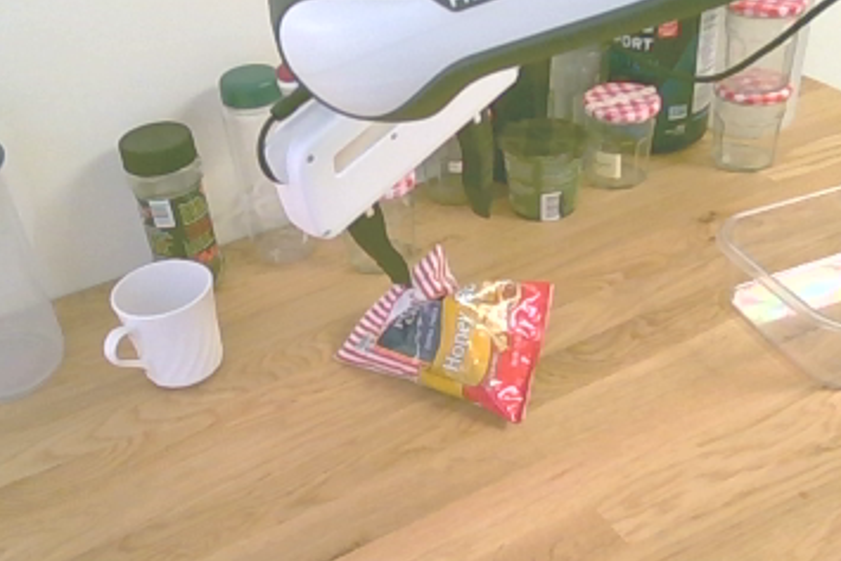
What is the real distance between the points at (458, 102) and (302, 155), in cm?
13.1
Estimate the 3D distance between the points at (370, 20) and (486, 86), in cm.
26.7
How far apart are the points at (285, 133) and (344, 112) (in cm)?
13.2
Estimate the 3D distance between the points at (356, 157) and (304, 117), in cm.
4.4
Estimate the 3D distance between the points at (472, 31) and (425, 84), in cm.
3.8
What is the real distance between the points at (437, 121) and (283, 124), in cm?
11.7
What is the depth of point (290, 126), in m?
0.562
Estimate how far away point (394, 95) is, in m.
0.418
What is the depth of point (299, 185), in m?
0.572
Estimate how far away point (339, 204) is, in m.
0.600
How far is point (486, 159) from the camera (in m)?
0.697
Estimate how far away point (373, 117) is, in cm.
43.6
